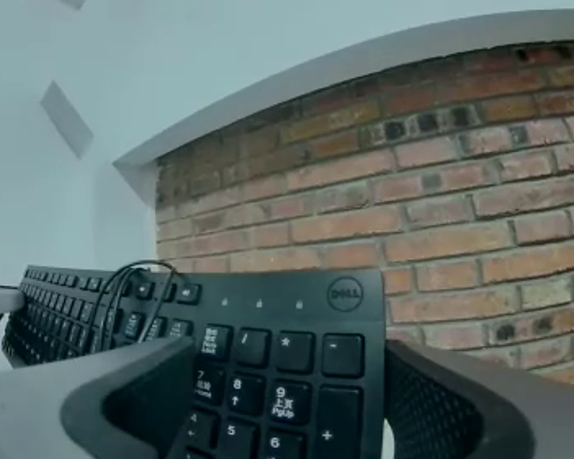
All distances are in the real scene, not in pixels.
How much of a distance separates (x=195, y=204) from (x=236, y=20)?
1.561 ft

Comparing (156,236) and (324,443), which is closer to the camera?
(324,443)

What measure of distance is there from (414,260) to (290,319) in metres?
0.398

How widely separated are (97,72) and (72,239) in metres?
0.507

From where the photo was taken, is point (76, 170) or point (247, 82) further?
point (76, 170)

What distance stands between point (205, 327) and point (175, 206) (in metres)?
0.685

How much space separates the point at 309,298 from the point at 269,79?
0.442 m

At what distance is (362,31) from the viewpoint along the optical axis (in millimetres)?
333

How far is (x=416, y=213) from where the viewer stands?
428 millimetres

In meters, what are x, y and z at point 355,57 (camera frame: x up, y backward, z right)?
(0.303, -0.378, 0.121)

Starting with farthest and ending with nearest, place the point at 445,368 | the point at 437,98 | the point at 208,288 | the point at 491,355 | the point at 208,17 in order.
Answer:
the point at 208,17 > the point at 437,98 > the point at 491,355 > the point at 208,288 > the point at 445,368

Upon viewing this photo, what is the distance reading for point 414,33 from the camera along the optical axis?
12.27 inches

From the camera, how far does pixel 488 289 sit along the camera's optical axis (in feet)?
1.185

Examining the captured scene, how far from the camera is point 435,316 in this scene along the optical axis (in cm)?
39.9

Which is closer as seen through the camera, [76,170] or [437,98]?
[437,98]

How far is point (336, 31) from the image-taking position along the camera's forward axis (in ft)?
1.153

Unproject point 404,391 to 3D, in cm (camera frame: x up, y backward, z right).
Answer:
(-6.2, -8.0, 4.4)

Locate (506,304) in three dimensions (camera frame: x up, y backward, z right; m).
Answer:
(-0.134, -0.344, 0.385)

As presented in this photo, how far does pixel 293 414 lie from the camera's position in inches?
3.44

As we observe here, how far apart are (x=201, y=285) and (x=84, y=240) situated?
2.372 feet

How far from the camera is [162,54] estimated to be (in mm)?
519

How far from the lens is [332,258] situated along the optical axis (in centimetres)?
49.4

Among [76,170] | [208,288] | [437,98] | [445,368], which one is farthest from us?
[76,170]
